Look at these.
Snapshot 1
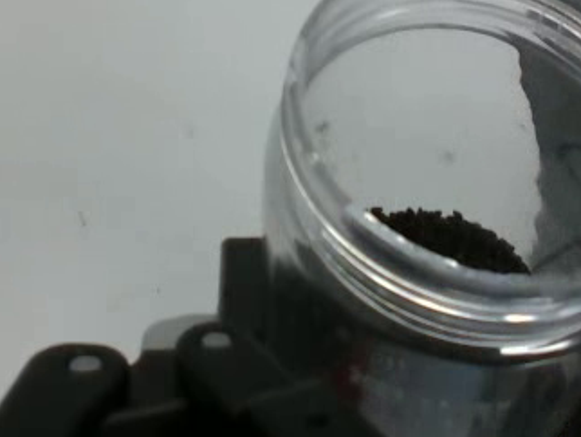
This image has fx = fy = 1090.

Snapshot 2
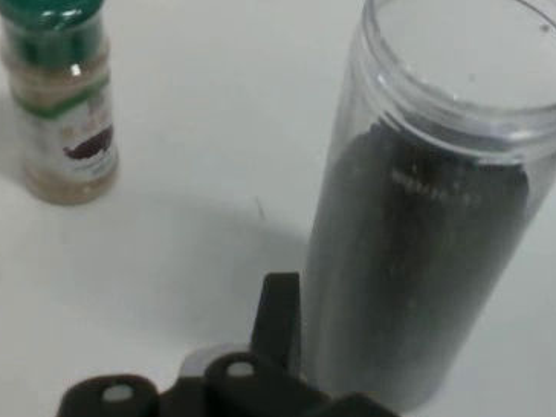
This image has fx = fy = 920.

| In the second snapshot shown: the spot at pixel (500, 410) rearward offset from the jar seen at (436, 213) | 11.1 cm |
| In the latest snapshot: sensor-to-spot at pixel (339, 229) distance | 27.5 cm |
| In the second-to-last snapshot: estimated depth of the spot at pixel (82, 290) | 45.8 cm |
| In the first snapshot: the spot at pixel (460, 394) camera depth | 16.6 cm |
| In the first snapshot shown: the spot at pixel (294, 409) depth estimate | 12.0 cm |
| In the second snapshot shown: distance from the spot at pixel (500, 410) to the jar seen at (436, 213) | 14.2 cm |
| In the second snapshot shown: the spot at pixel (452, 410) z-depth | 35.2 cm |
